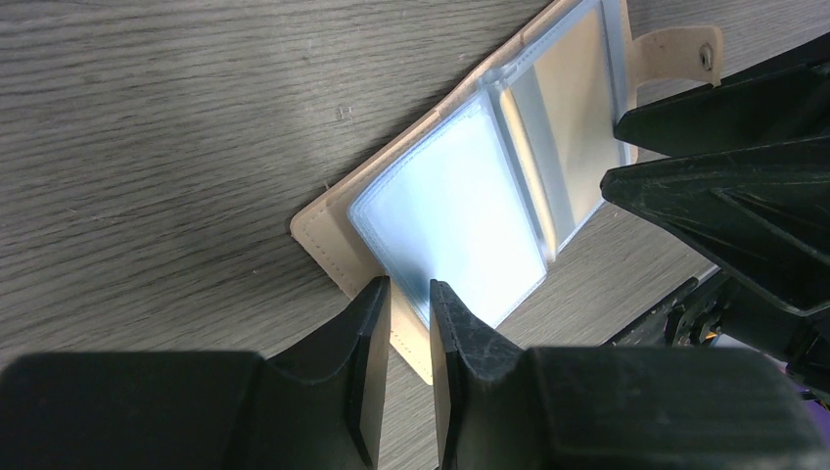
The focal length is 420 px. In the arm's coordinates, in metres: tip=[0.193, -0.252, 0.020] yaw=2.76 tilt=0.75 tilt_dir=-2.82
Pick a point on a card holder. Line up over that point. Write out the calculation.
Card holder: at (460, 207)
Where the gripper would land: (402, 285)
Offset right in the image: about 0.025 m
Offset up in the image: about 0.024 m
Image right, in the arm's axes = (cos(yaw), sin(yaw)) = (cos(2.76), sin(2.76)) = (-0.928, 0.372)
Image up, in the arm's axes = (-sin(yaw), cos(yaw)) = (-0.372, -0.928)
Move = offset right * image right + offset up * image up = 0.025 * (-0.928, 0.372) + 0.024 * (-0.372, -0.928) = (-0.032, -0.013) m
New position = tip + move = (0.193, -0.252) + (-0.032, -0.013) = (0.161, -0.265) m
Length of the move = sqrt((-0.032)^2 + (-0.013)^2) = 0.035 m
Lined up to begin with (within 0.02 m)? 0.035 >= 0.02, so no
